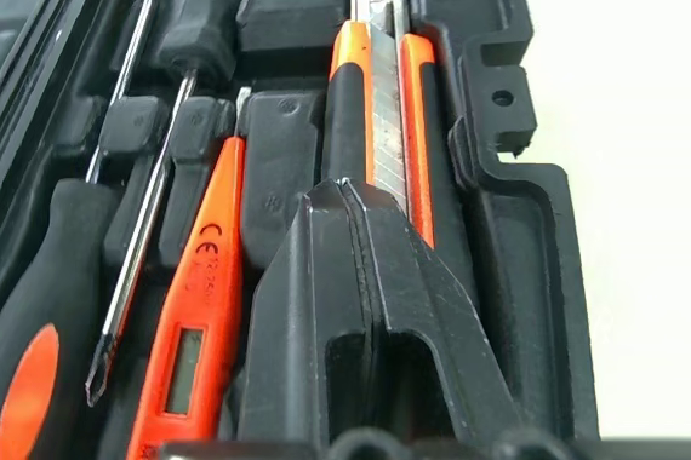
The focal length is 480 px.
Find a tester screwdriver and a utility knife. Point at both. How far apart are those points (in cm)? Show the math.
Tester screwdriver: pixel (196, 327), depth ≈ 10.4 cm
Utility knife: pixel (382, 96), depth ≈ 12.7 cm
Difference across the image ≈ 7.0 cm
Depth difference = 12.7 - 10.4 = 2.3 cm
Distance = √(difference across the image² + depth difference²) = √(7.0² + 2.3²) = 7.4 cm
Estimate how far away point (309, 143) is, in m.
0.120
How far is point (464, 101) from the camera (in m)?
0.117
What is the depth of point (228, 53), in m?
0.151
